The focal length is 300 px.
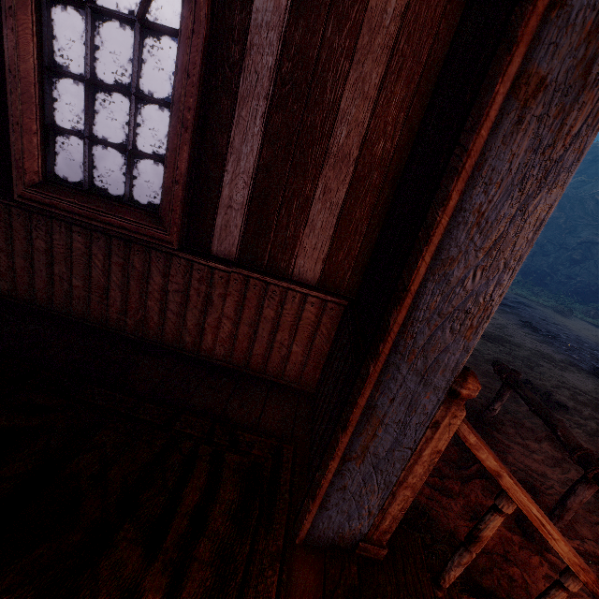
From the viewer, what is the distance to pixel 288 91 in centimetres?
178

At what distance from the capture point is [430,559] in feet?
8.04

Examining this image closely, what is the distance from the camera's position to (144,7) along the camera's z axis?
1.73m

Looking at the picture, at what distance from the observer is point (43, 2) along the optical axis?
177 centimetres

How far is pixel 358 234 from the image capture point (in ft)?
6.64

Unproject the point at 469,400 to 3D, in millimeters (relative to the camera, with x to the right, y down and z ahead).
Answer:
(2776, 1644, 4895)

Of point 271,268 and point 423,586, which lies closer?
point 423,586

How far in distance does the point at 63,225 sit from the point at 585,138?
2840mm

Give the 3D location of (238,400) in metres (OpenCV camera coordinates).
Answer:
(-0.44, 0.72, 2.15)

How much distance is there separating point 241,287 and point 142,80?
16.1 ft

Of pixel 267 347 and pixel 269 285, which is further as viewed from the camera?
pixel 267 347

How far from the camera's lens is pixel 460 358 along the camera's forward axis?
3.33ft

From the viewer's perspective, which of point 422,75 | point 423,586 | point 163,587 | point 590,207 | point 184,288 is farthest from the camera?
point 590,207

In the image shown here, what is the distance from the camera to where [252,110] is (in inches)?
72.5

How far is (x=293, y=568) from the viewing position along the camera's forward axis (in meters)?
1.32

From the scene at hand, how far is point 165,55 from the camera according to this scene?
5.21 m

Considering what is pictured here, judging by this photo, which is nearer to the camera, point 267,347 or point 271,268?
point 271,268

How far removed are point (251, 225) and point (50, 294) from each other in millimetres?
1762

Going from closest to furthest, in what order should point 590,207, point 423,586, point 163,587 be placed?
1. point 163,587
2. point 423,586
3. point 590,207

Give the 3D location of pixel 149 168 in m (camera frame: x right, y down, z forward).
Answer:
(-2.89, -2.53, 5.75)

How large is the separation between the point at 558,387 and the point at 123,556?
824 centimetres

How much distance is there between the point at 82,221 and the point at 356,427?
2.30 meters

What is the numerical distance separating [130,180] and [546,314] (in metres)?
16.8
